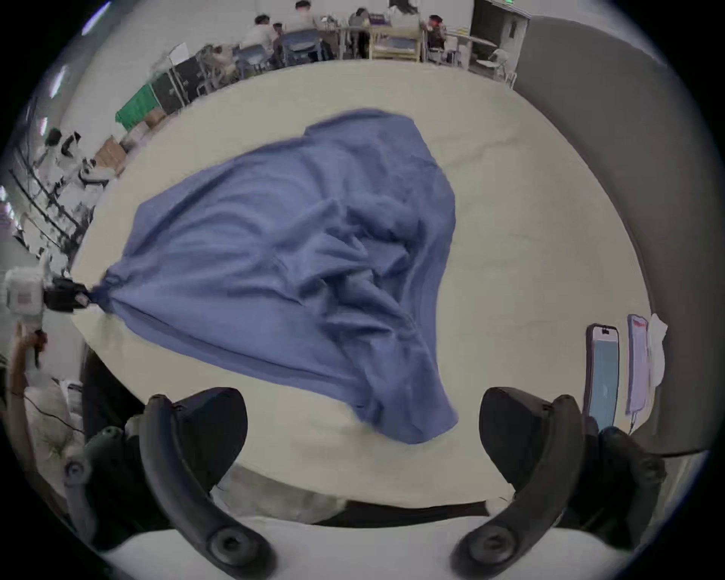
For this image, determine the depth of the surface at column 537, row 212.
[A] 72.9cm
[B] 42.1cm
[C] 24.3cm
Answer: [C] 24.3cm
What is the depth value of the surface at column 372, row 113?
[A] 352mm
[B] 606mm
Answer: [A] 352mm
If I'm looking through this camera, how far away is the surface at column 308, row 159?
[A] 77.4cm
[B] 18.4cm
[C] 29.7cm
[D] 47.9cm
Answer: [C] 29.7cm
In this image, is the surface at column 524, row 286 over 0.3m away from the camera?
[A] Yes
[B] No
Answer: [B] No
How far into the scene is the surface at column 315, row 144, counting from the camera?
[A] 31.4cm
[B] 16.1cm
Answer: [A] 31.4cm
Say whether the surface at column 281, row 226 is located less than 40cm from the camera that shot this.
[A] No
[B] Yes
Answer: [B] Yes
